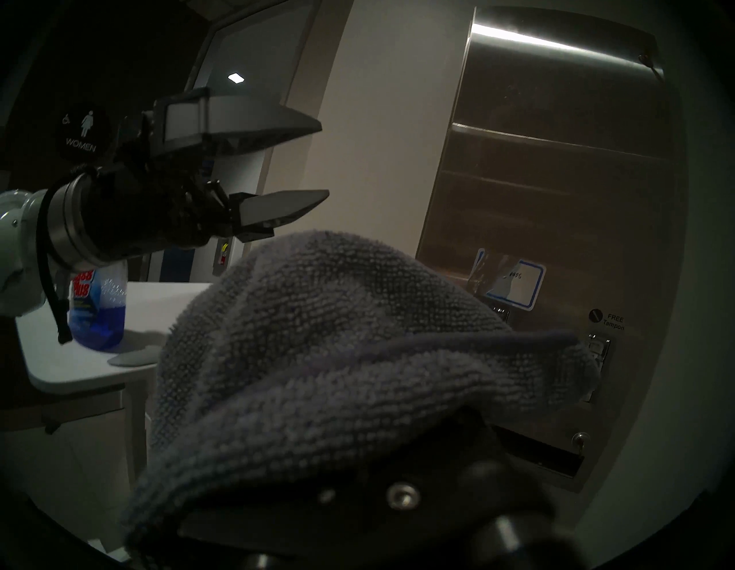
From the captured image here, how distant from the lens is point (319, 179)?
551 millimetres

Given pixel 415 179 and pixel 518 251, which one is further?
pixel 415 179

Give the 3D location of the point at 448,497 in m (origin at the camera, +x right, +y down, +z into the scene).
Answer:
(0.016, 0.041, 0.048)

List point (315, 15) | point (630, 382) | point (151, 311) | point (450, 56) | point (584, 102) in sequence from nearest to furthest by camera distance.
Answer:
1. point (630, 382)
2. point (584, 102)
3. point (450, 56)
4. point (151, 311)
5. point (315, 15)

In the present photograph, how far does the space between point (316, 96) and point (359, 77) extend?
467 millimetres

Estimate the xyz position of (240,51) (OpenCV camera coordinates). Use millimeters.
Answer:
(-1068, -2020, 2098)

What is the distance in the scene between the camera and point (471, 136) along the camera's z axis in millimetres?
366

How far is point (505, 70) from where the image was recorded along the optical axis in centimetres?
34.3

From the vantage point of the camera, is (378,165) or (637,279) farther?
(378,165)

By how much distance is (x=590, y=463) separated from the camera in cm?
28.0

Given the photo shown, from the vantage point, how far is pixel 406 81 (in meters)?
0.472

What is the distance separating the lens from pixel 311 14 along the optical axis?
960 millimetres

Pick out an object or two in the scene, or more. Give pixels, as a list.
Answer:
- blue spray bottle (99, 314)

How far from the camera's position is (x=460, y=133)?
37.3cm

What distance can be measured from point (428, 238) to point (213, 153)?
30.6 cm

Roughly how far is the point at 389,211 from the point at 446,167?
12.6cm

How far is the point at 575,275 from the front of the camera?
1.003ft

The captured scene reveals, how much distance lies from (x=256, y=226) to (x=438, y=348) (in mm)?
215
